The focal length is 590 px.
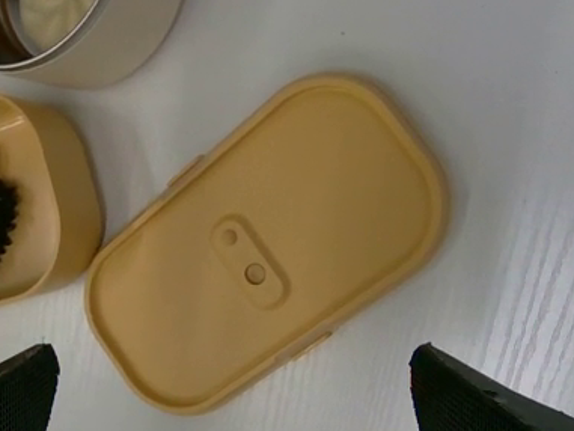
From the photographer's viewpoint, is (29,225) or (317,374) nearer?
(317,374)

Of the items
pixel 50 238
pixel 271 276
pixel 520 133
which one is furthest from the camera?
pixel 50 238

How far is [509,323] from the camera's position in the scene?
0.832 ft

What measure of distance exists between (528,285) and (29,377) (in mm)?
202

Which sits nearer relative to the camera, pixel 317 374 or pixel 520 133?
pixel 520 133

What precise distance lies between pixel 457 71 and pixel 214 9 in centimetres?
11.3

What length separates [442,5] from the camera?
25.8 cm

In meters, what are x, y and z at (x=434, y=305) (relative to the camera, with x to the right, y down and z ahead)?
(0.064, 0.040, 0.261)

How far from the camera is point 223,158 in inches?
10.91

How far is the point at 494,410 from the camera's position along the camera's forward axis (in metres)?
0.102

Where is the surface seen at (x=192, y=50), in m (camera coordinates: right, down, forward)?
(-0.046, -0.078, 0.286)

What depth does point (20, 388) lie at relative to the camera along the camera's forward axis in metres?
0.119

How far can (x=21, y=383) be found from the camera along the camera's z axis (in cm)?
11.9

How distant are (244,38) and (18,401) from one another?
20.5cm

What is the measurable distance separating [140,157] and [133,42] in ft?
0.184

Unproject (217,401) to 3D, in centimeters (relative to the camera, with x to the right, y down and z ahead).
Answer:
(-3.4, 9.1, 27.9)

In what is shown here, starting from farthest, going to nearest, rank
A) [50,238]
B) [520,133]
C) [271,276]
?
1. [50,238]
2. [271,276]
3. [520,133]

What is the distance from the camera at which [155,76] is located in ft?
0.958

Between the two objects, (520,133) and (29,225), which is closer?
(520,133)

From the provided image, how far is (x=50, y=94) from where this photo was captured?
30.9 centimetres

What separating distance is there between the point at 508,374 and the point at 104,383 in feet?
0.663

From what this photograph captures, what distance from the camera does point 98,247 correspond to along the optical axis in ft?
0.982

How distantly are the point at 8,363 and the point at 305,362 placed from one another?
17.6 cm
